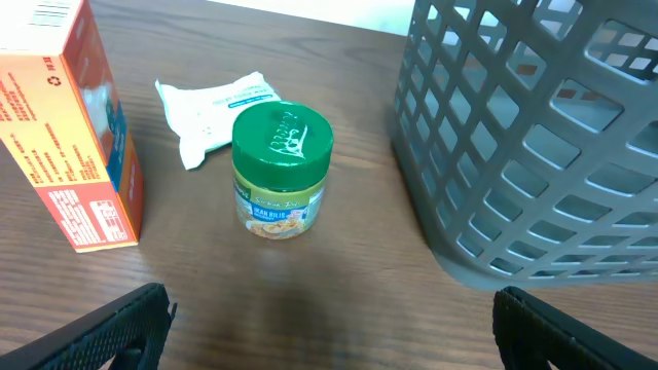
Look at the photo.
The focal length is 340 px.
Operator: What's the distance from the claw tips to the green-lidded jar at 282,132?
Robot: Roughly 141 mm
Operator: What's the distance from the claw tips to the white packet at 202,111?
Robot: Roughly 243 mm
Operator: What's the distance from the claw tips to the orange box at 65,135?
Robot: Roughly 155 mm
